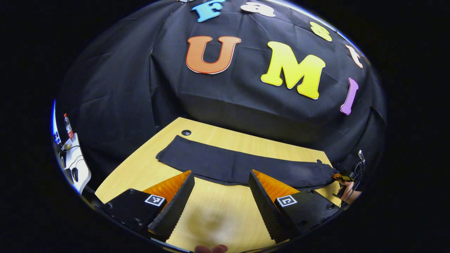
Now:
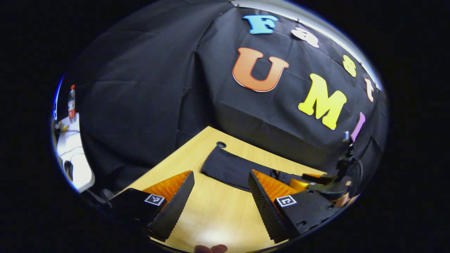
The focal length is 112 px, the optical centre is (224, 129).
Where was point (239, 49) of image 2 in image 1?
[189, 39]
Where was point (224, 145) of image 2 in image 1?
[189, 133]
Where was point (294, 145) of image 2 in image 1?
[269, 122]
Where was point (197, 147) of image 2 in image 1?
[161, 139]
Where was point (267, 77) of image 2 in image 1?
[219, 57]
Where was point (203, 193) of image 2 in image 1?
[156, 176]
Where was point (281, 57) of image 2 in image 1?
[232, 35]
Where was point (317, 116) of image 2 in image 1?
[290, 86]
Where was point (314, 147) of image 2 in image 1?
[295, 122]
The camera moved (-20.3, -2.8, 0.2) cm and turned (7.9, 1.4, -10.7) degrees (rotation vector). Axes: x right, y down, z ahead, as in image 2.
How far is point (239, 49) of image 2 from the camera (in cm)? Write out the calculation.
In image 1: (189, 39)
Lens distortion: too large to triangulate
Estimated depth ≈ 49.9 cm
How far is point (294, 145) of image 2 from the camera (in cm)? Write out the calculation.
In image 1: (269, 122)
Lens distortion: too large to triangulate
Estimated depth ≈ 60.0 cm
